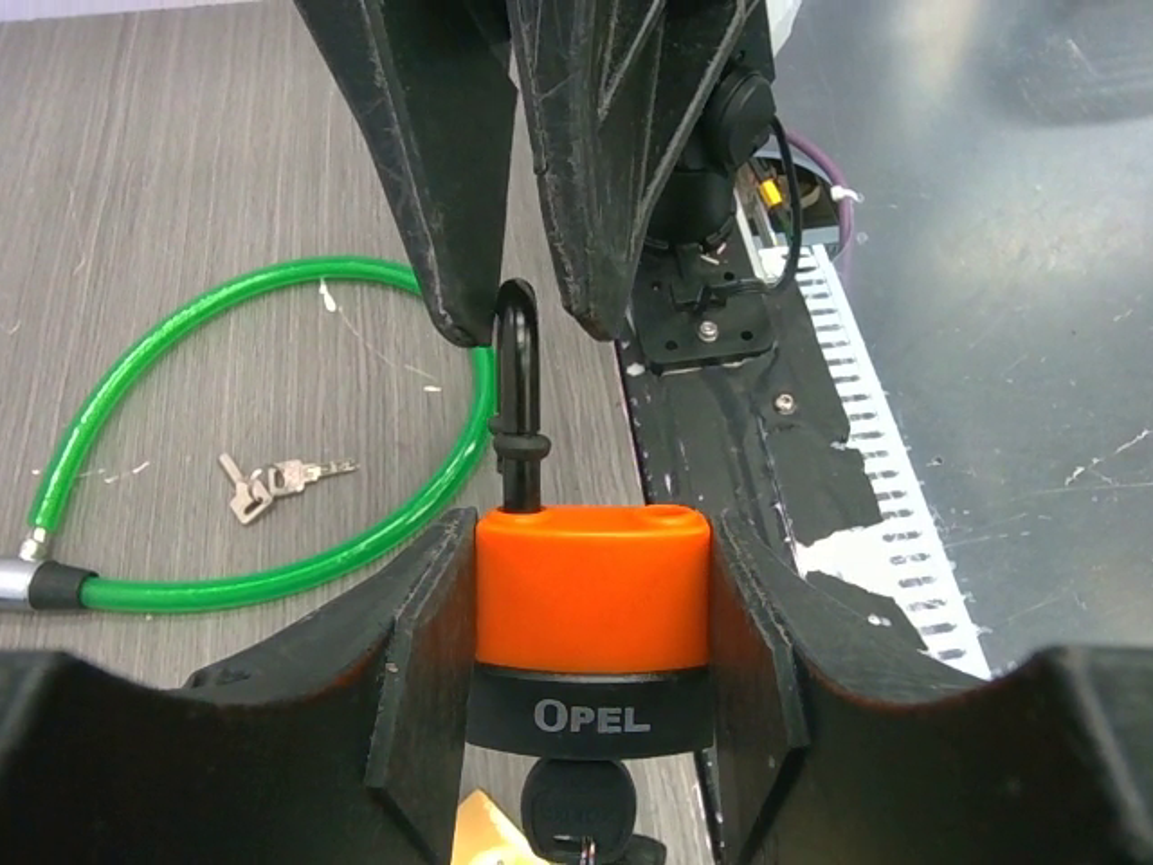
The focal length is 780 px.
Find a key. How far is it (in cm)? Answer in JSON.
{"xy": [290, 476], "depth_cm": 37.0}
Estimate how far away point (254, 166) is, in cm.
47.6
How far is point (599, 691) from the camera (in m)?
0.131
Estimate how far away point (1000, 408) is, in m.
0.391
